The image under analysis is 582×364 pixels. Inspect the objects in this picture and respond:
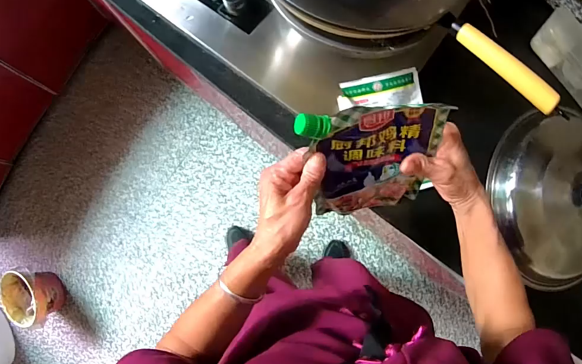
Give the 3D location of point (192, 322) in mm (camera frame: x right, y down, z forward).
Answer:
(-110, 155, 370)

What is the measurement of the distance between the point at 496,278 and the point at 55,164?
1637 millimetres

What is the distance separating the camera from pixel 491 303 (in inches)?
14.32

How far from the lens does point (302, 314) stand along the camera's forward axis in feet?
1.47

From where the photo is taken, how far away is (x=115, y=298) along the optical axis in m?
1.36

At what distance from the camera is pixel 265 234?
0.35 m

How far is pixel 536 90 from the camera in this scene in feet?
1.15

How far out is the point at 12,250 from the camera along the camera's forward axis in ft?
4.57

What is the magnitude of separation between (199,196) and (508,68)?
1218mm

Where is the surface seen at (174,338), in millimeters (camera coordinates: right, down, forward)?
(-133, 177, 369)

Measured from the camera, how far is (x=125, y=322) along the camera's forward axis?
4.483 ft

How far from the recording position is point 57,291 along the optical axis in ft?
4.15

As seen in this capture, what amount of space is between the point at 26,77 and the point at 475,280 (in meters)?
1.60

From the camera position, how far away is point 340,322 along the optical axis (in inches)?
16.47

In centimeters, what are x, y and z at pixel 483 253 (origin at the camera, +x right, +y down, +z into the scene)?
(21.9, 8.8, 37.2)
